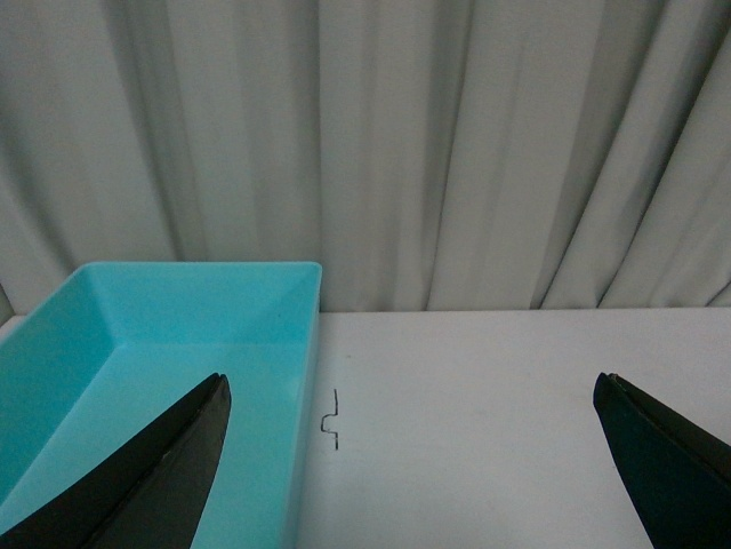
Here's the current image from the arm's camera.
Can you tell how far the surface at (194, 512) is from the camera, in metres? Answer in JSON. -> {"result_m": 0.085}
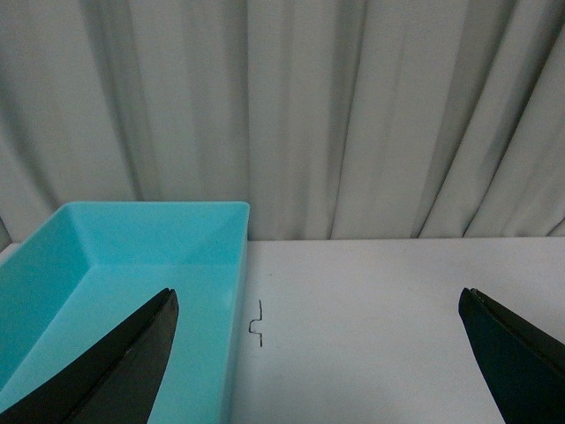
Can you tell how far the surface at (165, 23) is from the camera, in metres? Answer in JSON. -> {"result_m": 0.371}
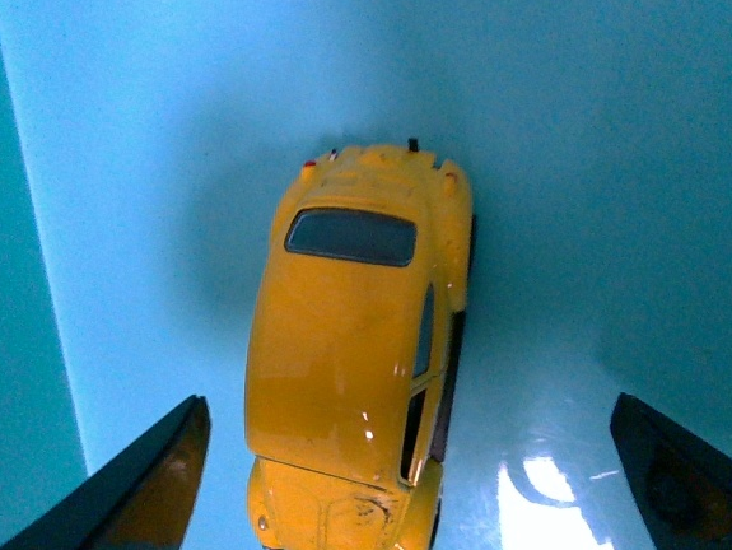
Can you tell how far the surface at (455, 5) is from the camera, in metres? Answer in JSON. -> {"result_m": 0.124}
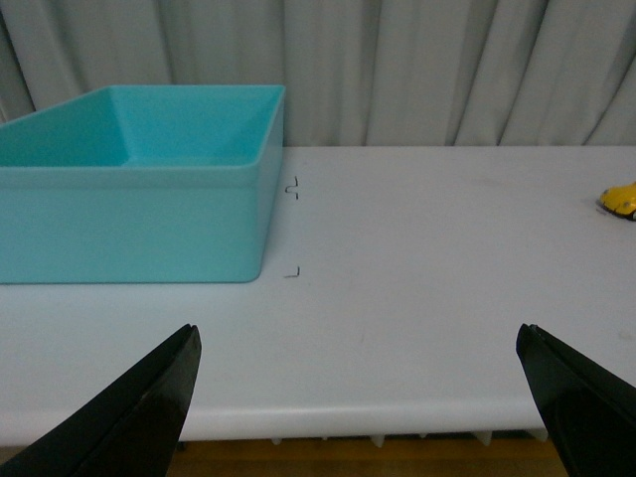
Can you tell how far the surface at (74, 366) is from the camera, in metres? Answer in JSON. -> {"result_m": 0.279}
